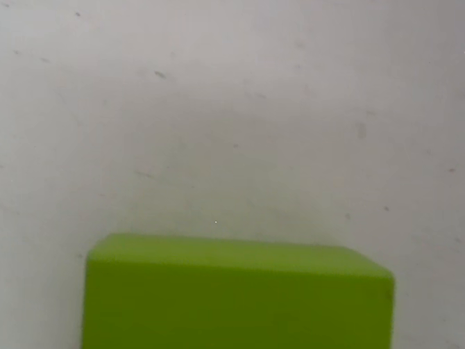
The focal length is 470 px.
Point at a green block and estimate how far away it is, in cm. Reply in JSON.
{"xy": [227, 331], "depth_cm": 9.0}
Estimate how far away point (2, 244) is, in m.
0.116
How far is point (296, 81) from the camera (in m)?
0.119
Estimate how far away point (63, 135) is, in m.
0.116
